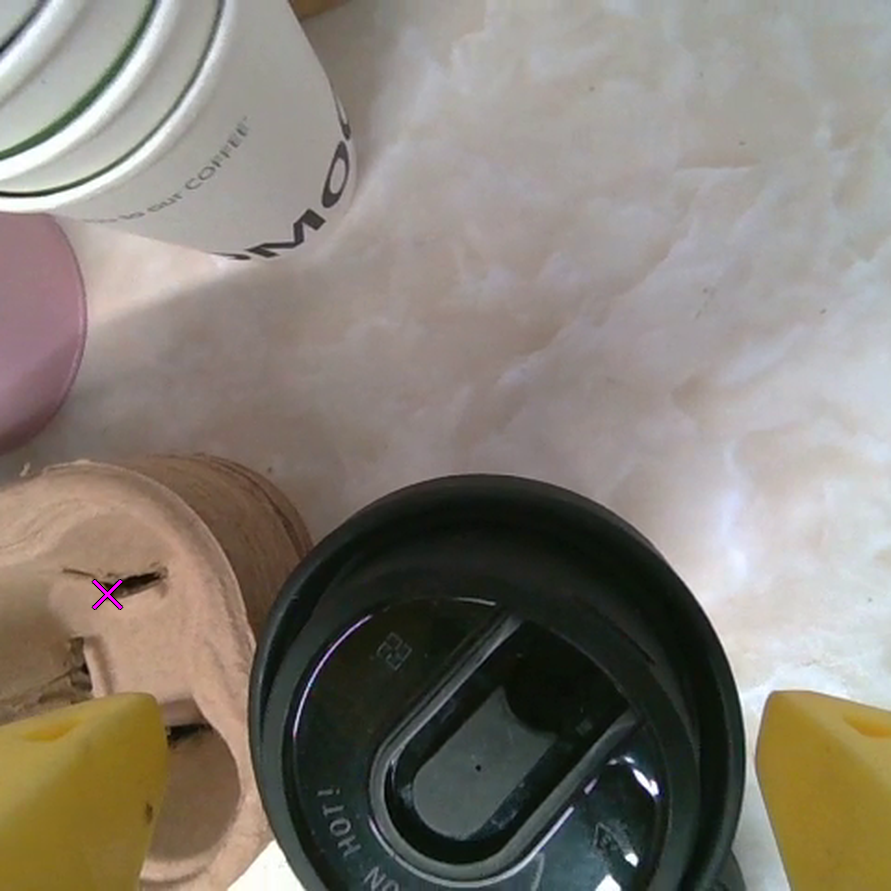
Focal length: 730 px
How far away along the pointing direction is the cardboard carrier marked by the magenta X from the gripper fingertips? ~10.2 centimeters
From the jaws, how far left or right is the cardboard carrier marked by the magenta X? 10.1 centimeters left
